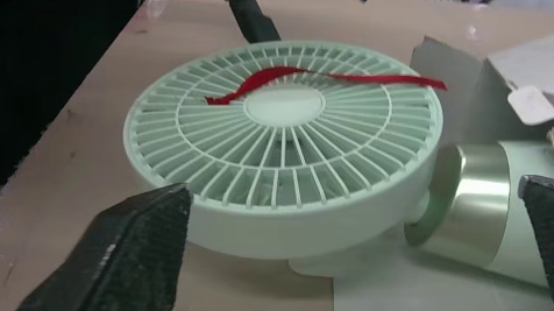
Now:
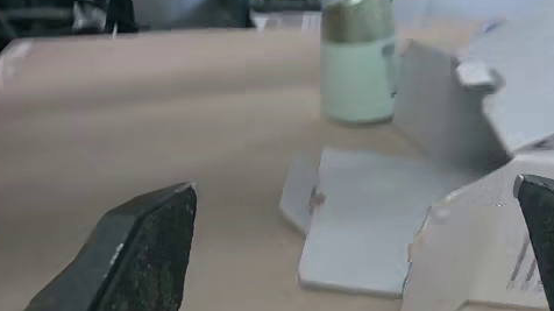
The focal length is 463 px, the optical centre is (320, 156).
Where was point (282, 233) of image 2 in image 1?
hidden
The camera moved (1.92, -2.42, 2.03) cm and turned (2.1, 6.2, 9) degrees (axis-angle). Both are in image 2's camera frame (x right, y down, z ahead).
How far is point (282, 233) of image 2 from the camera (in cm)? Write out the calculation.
In image 1: hidden, so can't triangulate
Estimated depth ≈ 27.2 cm
